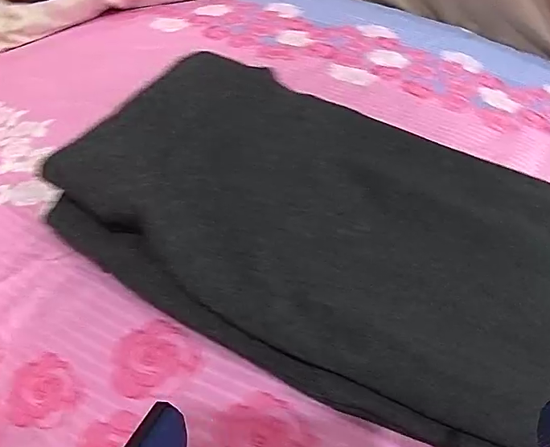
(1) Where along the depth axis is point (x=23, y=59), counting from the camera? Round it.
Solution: 16 inches
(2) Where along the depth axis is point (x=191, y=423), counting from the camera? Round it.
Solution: 7 inches
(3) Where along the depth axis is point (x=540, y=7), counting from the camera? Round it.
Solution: 17 inches
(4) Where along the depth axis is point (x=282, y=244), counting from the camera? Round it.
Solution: 9 inches
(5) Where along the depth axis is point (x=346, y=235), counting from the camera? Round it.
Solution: 9 inches
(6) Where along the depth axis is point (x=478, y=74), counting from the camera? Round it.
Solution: 17 inches
